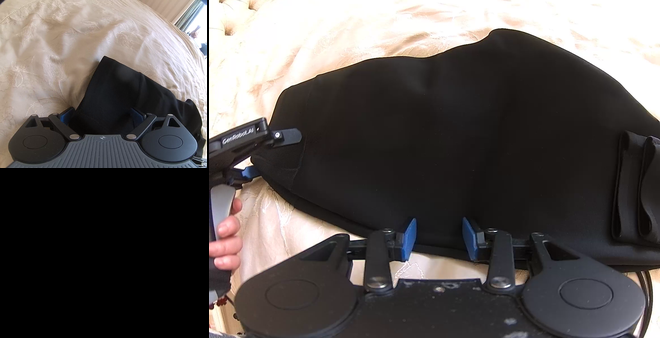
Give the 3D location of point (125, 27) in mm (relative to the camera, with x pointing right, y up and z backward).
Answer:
(81, 210, -292)

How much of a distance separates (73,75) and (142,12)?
0.80 metres

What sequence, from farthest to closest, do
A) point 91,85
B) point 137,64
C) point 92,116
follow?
point 137,64
point 91,85
point 92,116

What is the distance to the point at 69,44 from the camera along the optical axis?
0.601 ft

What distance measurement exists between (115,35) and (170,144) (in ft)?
0.91

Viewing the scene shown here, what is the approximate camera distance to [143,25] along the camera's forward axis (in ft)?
1.28

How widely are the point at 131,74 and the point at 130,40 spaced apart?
0.15 m

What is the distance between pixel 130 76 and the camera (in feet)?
0.59

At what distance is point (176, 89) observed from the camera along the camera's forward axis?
0.27 metres

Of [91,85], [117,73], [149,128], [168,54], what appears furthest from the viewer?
[168,54]

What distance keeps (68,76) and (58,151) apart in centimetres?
13.0

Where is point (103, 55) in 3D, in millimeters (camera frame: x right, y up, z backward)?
(2, 66, -201)

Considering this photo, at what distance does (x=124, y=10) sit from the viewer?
0.41m

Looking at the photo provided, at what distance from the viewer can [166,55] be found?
32.9cm

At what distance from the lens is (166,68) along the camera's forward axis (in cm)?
28.4

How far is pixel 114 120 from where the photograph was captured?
0.13 meters

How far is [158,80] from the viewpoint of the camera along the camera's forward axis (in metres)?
0.24

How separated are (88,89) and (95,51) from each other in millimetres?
95

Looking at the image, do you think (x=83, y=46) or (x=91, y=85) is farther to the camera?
(x=83, y=46)

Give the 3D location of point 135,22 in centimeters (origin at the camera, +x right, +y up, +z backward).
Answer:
(15.5, 30.1, -36.2)

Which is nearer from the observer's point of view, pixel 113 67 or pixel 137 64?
pixel 113 67

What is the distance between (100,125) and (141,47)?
265mm

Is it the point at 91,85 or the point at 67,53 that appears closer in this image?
the point at 91,85
